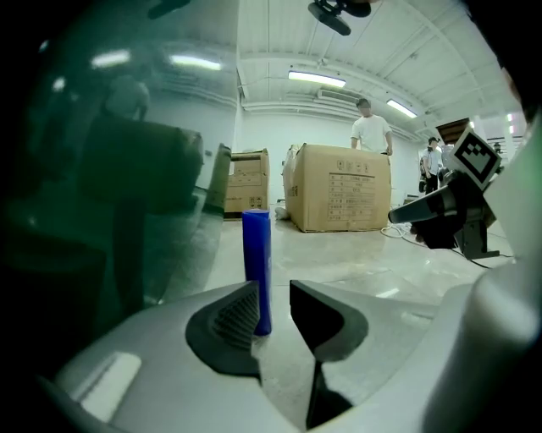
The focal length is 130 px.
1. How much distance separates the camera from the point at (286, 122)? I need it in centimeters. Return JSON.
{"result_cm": 291.4}
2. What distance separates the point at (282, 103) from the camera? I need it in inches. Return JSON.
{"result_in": 97.1}
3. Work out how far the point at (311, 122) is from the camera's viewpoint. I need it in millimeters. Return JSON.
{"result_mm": 2919}
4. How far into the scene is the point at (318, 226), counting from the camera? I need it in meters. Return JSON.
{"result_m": 0.622}
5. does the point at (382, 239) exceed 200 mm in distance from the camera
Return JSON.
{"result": true}
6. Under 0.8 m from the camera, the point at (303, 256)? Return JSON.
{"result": true}
